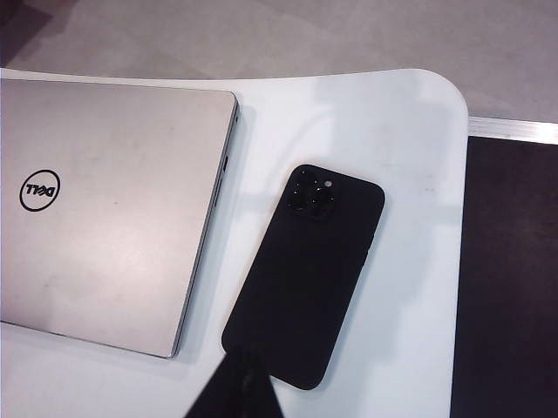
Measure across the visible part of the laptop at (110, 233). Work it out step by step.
True span ≈ 23.2 cm
Edge pixels: (104, 343), (120, 86)
Span in the image = √((120 − 104)² + (343 − 86)²) = 257 px
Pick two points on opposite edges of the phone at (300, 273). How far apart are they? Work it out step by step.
True span ≈ 7.8 cm
Edge pixels: (255, 257), (352, 292)
Span in the image = √((352 − 255)² + (292 − 257)²) = 103 px
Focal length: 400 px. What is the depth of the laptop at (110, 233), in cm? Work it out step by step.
Depth = focal length × true span ÷ span in the image = 400 × 23.2 ÷ 257 = 36.1 cm
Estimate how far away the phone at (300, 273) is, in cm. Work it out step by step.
Depth = focal length × true span ÷ span in the image = 400 × 7.8 ÷ 103 = 30.3 cm
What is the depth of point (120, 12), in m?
1.404
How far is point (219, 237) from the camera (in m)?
0.330
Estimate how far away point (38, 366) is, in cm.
32.2
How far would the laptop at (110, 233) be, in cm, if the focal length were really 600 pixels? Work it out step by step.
Depth = focal length × true span ÷ span in the image = 600 × 23.2 ÷ 257 = 54.2 cm
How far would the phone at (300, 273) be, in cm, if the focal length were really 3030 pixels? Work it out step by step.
Depth = focal length × true span ÷ span in the image = 3030 × 7.8 ÷ 103 = 229.5 cm
